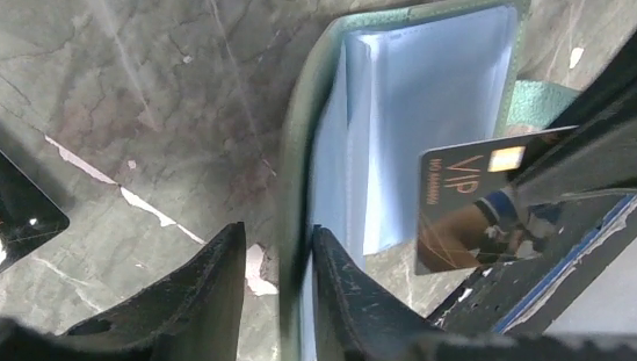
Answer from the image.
Input: Give the depth of the black VIP credit card @ <464, 203> relative to the camera.
Output: Measured from the camera, the black VIP credit card @ <464, 203> is 16.7 centimeters away.
Input: what is distance between the sage-green card holder @ <424, 93> and the black VIP credit card @ <464, 203>
Output: In the real scene, the sage-green card holder @ <424, 93> and the black VIP credit card @ <464, 203> are separated by 4.6 centimeters, point to point.
Input: Does the spot at <511, 72> or the spot at <413, 71> sit farther from the camera?
Output: Comparing the spot at <511, 72> with the spot at <413, 71>, the object at greater depth is the spot at <511, 72>.
Input: Is the separation between the sage-green card holder @ <424, 93> and the camera under 10 centimeters?
Output: no
Input: How far is the spot at <127, 230> from me, looking through this camera?
Output: The distance from the camera to the spot at <127, 230> is 16.2 centimeters.
Input: Give me the depth of the spot at <598, 201>.
Output: In camera coordinates, the spot at <598, 201> has a depth of 31.7 centimeters.
Input: Would you say the spot at <55, 116> lies more than 8 centimeters from where the camera is?
Output: yes
Input: What's the 3D distance the spot at <113, 264> to the spot at <612, 214>?
Output: The straight-line distance between the spot at <113, 264> and the spot at <612, 214> is 30.9 centimeters.
